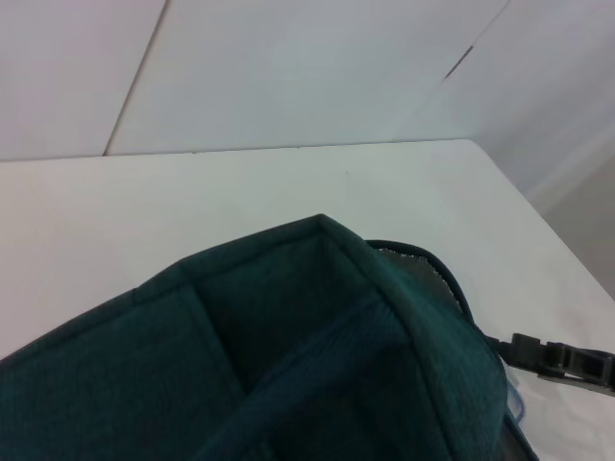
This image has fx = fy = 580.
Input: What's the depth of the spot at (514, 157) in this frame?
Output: 109.6cm
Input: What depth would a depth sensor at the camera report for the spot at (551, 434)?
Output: 54.7cm
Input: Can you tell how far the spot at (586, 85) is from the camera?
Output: 97.1cm
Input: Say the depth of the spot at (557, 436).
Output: 55.0cm
